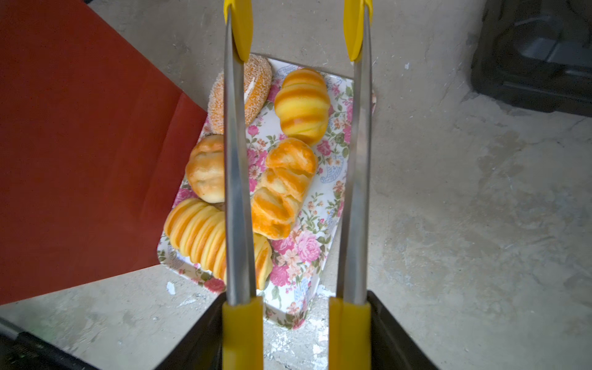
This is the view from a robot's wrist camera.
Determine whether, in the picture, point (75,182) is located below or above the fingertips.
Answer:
In the picture, point (75,182) is above the fingertips.
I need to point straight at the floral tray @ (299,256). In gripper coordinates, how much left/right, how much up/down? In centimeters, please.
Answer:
It's 0.4 centimeters to the right and 10.6 centimeters down in the gripper's frame.
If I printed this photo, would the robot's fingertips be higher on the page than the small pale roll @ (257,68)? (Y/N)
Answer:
N.
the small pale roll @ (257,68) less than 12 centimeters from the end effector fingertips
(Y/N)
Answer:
N.
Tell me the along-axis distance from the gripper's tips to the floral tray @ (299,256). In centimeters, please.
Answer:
The floral tray is 13.5 centimeters ahead.
